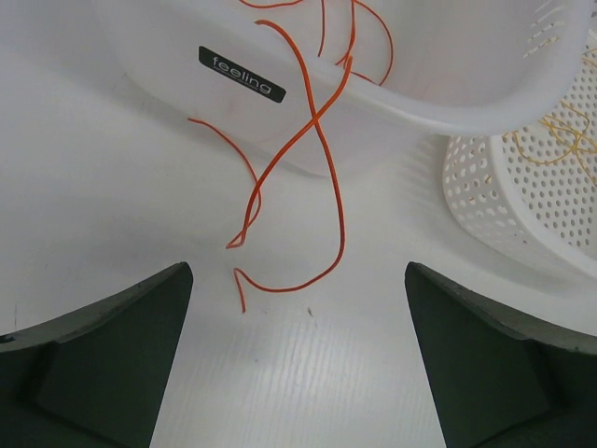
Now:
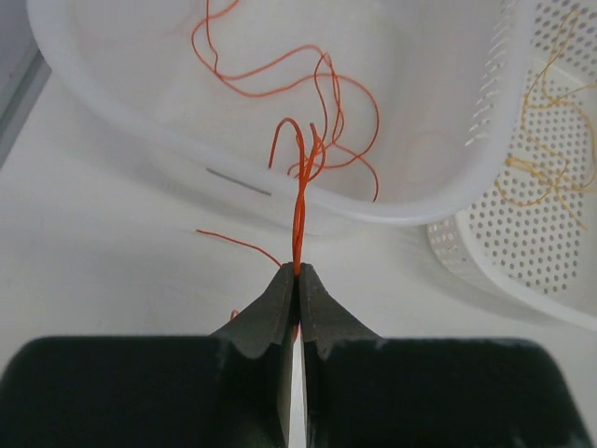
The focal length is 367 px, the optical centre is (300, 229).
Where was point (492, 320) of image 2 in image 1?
[504, 286]
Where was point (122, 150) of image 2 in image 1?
[84, 52]
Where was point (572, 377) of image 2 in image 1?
hidden
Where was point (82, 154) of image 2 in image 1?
[29, 49]
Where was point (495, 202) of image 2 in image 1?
[513, 159]
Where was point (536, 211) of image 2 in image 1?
[553, 172]
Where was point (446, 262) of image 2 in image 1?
[462, 217]
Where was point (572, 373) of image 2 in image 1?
hidden
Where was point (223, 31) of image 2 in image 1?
out of view
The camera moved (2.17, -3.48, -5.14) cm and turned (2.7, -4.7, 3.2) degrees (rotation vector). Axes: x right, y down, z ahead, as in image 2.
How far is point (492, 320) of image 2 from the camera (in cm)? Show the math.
Match in image 1: (504, 286)
Lens distortion: small
Corrected for the turn = (504, 286) rotated by (-2.7, 4.7, -3.2) degrees = (551, 294)
Parallax in x = 551 − 492 = 59 px
Pixels from centre = 551 − 300 = 251 px
Depth = (focal length × move right − pixels from centre × move ahead) ÷ parallax = (367 × 2.17 − 251 × (-5.14)) ÷ 59 = (796.39 − (-1290.14)) ÷ 59 = 2086.53 ÷ 59 = 35.4 cm
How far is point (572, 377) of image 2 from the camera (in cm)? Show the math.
Match in image 1: hidden, so can't triangulate
Depth by eye ≈ 35.7 cm
